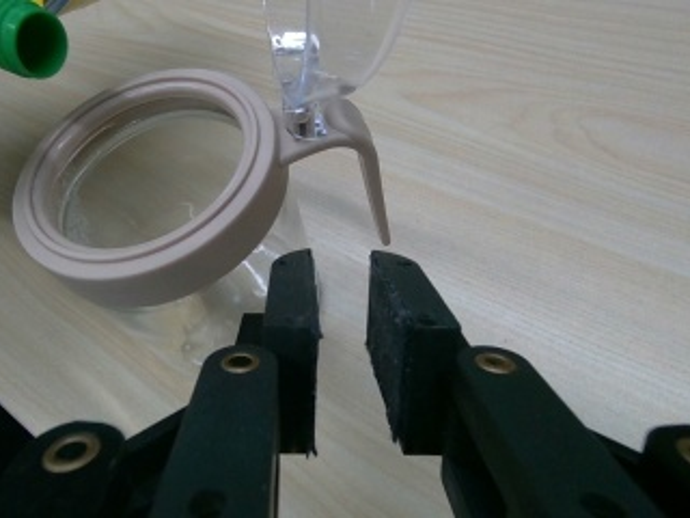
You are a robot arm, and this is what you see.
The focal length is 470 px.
measured depth of the jar seen at (x=136, y=216): 24.1 centimeters
pixel (x=658, y=139) depth (from camera): 23.4 centimeters
pixel (x=363, y=242) z-depth: 21.9 centimeters
pixel (x=292, y=350)/pixel (x=115, y=219) closer to camera: Pixel (x=292, y=350)
measured depth of pixel (x=31, y=178): 13.1 centimeters
